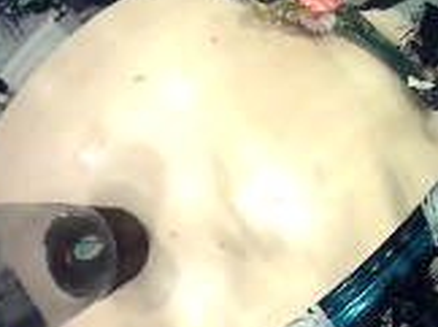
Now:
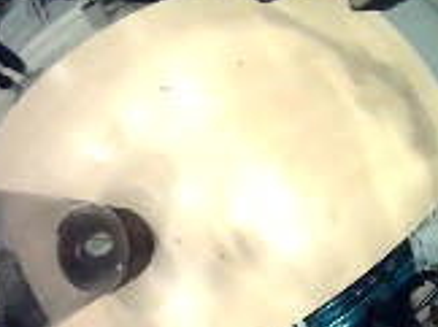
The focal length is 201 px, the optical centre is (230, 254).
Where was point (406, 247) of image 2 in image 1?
[420, 215]
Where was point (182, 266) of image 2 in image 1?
[181, 260]
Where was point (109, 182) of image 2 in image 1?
[95, 182]
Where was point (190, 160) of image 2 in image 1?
[177, 148]
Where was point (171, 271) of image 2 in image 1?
[171, 267]
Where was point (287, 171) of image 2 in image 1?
[282, 147]
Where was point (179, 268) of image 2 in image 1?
[179, 263]
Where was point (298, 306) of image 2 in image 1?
[311, 290]
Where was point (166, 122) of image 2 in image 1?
[147, 114]
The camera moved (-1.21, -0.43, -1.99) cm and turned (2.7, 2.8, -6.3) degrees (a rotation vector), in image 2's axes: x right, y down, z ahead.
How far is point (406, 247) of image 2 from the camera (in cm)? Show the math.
Same point in image 1: (420, 215)
Lens distortion: too large to triangulate
Depth ≈ 38.0 cm
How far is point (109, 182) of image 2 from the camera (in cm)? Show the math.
Same point in image 1: (95, 182)
Lens distortion: too large to triangulate
Depth ≈ 28.9 cm
